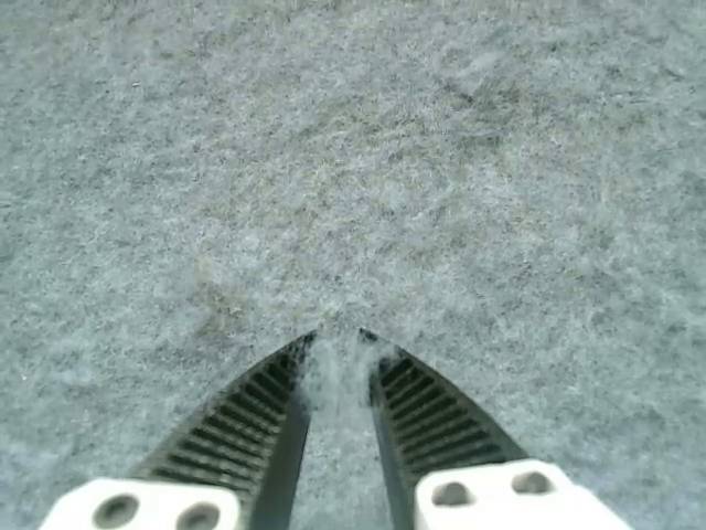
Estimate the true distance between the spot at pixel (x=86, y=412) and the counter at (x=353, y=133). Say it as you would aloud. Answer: One hundred thirty-six millimetres.
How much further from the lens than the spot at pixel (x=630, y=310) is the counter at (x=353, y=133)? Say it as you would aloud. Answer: Thirty millimetres.
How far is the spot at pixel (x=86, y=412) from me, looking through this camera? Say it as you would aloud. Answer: One hundred sixty-three millimetres.
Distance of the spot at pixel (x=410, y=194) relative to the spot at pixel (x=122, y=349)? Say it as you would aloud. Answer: One hundred fourteen millimetres.
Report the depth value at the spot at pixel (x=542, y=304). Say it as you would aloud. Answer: One hundred sixty-seven millimetres.
